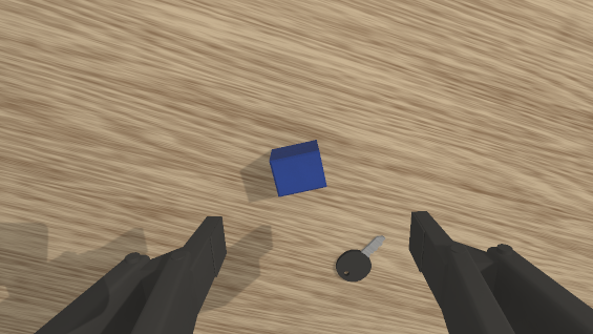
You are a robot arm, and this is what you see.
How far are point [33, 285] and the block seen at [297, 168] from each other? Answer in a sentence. The Euclidean distance from point [33, 285] to the block seen at [297, 168] measures 21.7 centimeters.
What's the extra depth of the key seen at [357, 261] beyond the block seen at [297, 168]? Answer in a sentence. Along the viewing axis, the key seen at [357, 261] lies beyond the block seen at [297, 168] by 4.9 centimeters.
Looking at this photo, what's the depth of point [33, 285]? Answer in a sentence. Along the camera's viewing axis, point [33, 285] is 26.2 centimeters out.
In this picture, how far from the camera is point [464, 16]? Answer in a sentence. The depth of point [464, 16] is 20.7 centimeters.
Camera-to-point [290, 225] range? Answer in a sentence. The distance from the camera to point [290, 225] comes out to 24.9 centimeters.
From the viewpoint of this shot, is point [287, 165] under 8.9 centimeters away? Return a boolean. false
